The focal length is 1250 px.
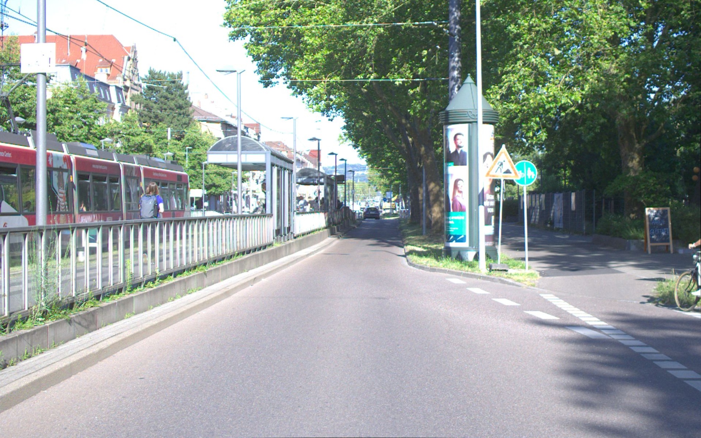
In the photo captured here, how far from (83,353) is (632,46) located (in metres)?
34.8

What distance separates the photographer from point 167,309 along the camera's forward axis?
17.6 meters

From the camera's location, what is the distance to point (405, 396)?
36.0 feet

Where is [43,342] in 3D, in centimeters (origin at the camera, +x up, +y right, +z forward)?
(-118, -284, 1164)

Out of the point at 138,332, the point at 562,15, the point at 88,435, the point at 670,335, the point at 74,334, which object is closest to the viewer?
the point at 88,435

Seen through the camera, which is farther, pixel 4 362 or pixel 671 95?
pixel 671 95

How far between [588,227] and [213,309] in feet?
135

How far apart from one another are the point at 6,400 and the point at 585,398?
4.89 meters

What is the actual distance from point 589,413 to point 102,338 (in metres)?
5.97

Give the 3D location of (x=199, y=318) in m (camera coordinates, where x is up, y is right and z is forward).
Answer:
(-1.45, -2.10, 17.63)

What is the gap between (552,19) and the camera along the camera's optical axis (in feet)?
128

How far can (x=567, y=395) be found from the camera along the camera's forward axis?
36.7 feet

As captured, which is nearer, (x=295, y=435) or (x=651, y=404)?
(x=295, y=435)

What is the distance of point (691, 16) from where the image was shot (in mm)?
44147

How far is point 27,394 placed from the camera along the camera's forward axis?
10027 millimetres

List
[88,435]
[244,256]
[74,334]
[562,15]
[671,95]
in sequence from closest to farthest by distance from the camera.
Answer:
1. [88,435]
2. [74,334]
3. [244,256]
4. [562,15]
5. [671,95]

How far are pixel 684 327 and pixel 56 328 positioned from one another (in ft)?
31.6

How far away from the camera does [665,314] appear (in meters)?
21.0

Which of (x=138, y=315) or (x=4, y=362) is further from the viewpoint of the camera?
(x=138, y=315)

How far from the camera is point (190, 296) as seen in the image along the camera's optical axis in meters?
19.4

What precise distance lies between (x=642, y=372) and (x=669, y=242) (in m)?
25.3

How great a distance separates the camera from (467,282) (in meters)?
28.9

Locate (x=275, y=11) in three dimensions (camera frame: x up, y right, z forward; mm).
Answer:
(8546, -3066, 52908)
